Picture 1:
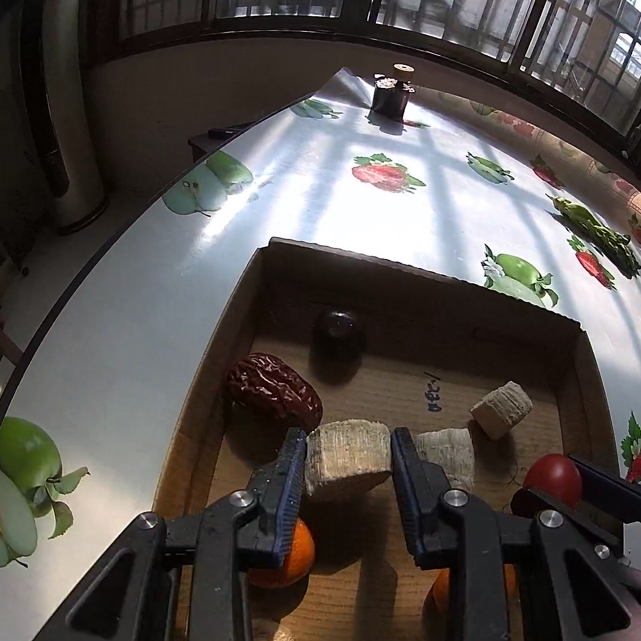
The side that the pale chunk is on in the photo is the right.
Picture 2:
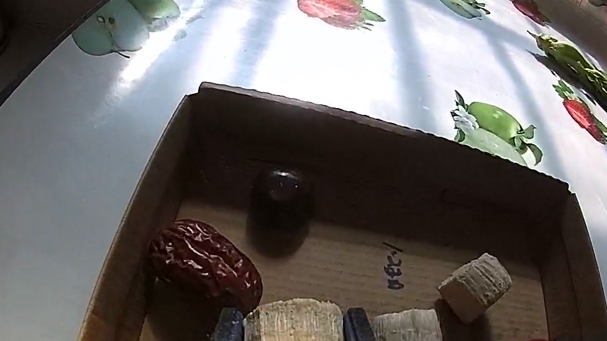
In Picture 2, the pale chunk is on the right.
